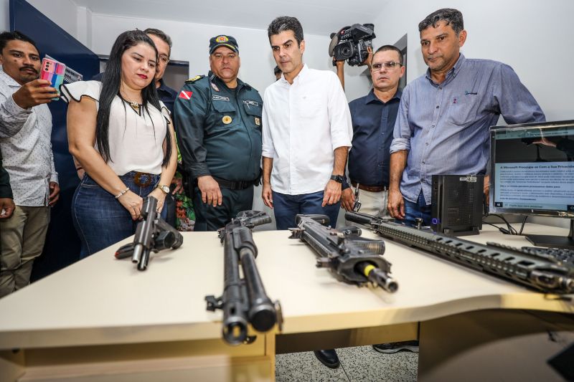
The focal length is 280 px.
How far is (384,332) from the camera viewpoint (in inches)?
42.8

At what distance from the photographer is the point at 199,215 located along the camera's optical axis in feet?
6.91

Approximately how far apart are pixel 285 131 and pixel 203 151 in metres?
0.61

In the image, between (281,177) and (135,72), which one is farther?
(281,177)

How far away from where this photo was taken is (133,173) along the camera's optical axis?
58.2 inches

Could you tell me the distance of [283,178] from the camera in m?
2.03

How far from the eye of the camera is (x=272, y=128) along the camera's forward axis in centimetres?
210

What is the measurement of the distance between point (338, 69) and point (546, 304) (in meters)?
2.91

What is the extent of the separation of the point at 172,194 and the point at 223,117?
0.75m

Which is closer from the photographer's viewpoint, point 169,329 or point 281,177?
point 169,329

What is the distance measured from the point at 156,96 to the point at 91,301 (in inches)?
52.8

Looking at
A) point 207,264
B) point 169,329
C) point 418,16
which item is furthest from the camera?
point 418,16

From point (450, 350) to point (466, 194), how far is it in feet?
2.35

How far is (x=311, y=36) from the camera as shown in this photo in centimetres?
416

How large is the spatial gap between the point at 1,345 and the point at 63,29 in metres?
4.00

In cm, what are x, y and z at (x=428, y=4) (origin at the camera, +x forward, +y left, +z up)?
(277, -139, 183)

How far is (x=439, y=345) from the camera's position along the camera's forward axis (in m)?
1.13

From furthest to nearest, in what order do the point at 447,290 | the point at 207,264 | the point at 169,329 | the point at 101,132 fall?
the point at 101,132 → the point at 207,264 → the point at 447,290 → the point at 169,329

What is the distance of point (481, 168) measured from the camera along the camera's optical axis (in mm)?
1702

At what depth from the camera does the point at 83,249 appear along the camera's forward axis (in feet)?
4.74

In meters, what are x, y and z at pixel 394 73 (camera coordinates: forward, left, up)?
(2.45, -0.94, 1.02)

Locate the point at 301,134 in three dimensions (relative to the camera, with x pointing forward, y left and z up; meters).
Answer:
(2.00, -0.10, 0.40)

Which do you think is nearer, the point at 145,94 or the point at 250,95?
the point at 145,94
